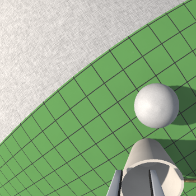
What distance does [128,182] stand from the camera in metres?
0.185

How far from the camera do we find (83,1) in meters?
0.962

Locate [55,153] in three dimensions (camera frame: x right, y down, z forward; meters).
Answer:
(-0.070, 0.086, 0.267)

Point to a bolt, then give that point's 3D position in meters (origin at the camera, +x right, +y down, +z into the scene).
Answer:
[190, 180], at (0.136, 0.128, 0.218)

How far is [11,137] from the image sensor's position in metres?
0.285

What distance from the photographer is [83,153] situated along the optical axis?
0.256 meters

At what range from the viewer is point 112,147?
9.63 inches

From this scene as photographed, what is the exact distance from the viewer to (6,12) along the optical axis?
109.3cm

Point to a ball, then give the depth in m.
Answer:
(156, 105), 0.172 m

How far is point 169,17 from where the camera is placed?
0.206 m

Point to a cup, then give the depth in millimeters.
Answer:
(139,177), 209 millimeters

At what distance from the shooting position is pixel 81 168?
26.1 cm
